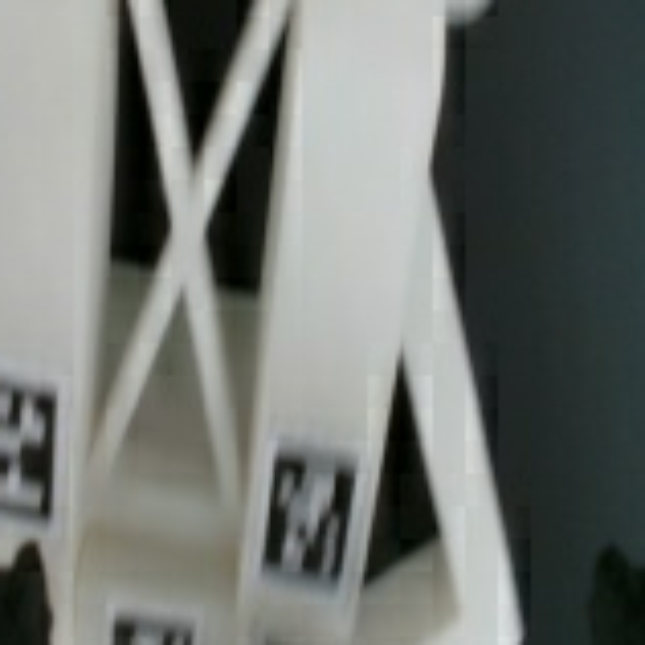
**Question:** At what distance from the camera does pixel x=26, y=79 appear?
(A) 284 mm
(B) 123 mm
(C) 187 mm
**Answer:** B

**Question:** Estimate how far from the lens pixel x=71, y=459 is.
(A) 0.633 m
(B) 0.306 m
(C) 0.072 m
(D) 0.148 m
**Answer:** D

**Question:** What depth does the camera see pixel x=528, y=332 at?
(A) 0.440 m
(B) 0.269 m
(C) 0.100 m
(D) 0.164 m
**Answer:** B

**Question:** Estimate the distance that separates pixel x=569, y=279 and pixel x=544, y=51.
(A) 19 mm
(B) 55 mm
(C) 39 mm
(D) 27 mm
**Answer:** B

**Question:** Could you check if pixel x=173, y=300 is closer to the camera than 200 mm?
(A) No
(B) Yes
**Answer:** B

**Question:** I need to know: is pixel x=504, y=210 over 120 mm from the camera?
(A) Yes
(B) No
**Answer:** A

